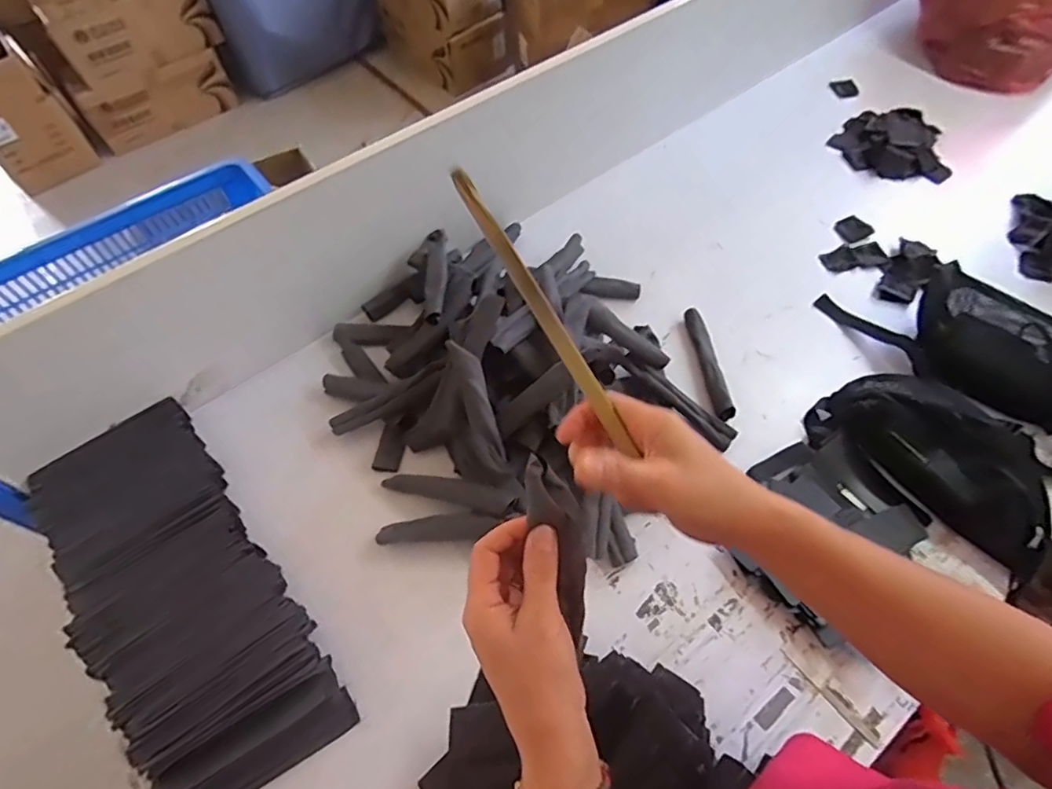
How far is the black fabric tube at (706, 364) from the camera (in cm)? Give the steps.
Edge pixels: (688, 308), (728, 420)
Actual size ~ 17.5 cm
Size in the image = sqrt((728 - 688)**2 + (420 - 308)**2) = 119 px
Focal length ~ 580 px
Depth = focal length * actual size / size in the image = 580 * 17.5 / 119 = 85.3 cm
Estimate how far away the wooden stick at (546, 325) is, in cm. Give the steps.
Edge pixels: (454, 167), (633, 457)
Actual size ~ 22.8 cm
Size in the image = sqrt((633 - 454)**2 + (457 - 167)**2) = 341 px
Depth = focal length * actual size / size in the image = 580 * 22.8 / 341 = 38.8 cm
